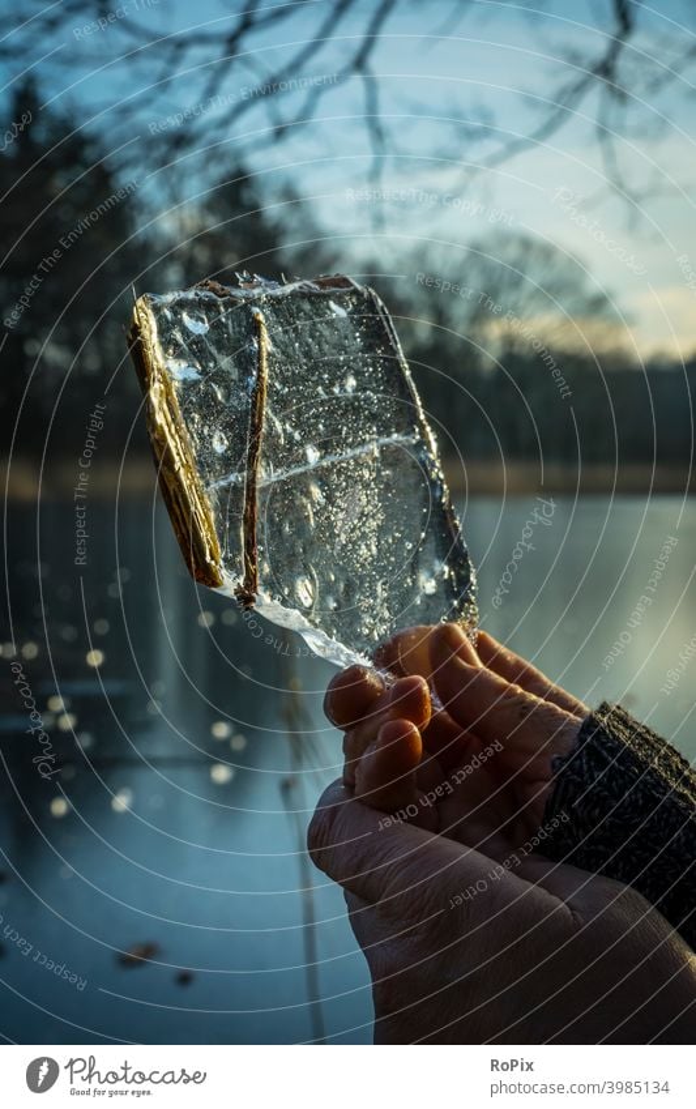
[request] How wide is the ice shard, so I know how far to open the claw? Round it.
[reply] 11 cm
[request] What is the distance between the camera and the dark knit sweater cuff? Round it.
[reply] 68 cm
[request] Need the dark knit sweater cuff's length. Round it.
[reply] 9 cm
